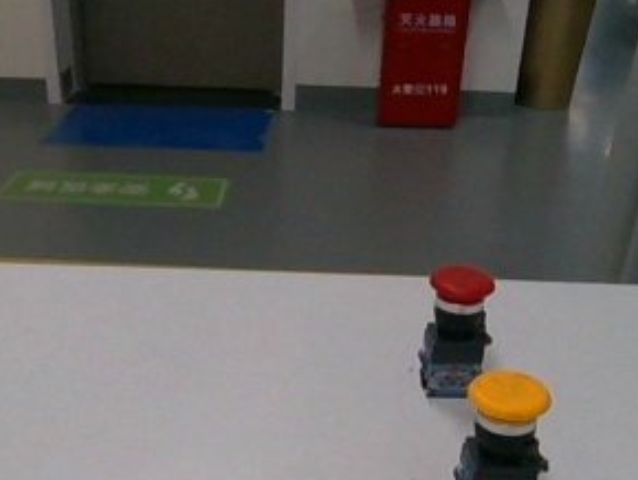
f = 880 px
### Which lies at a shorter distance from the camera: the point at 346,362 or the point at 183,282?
point at 346,362

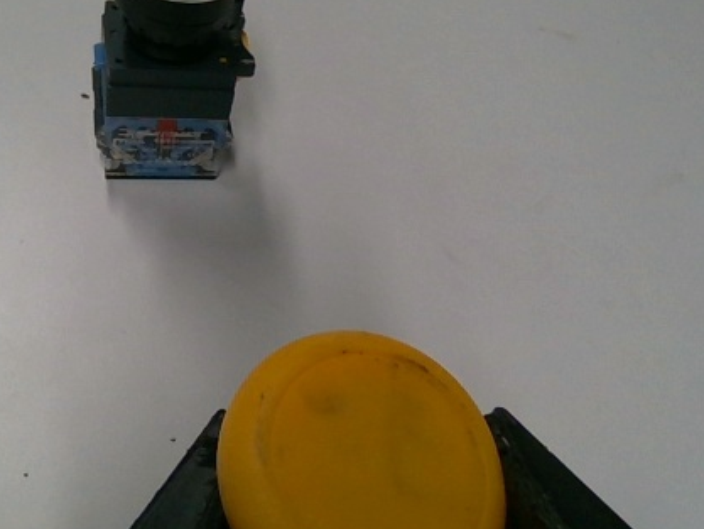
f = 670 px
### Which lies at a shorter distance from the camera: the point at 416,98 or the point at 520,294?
point at 520,294

